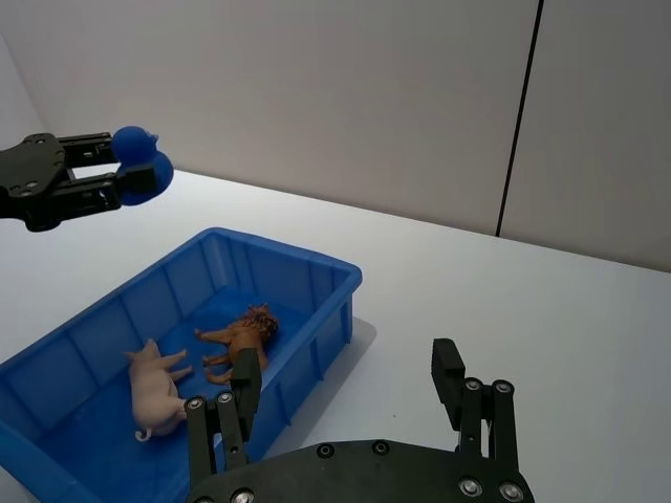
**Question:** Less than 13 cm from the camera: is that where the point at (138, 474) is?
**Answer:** No.

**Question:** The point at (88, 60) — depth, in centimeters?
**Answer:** 70.3 cm, roughly.

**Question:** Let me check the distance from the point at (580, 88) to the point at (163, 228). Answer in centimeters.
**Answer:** Best guess: 52.3 cm.

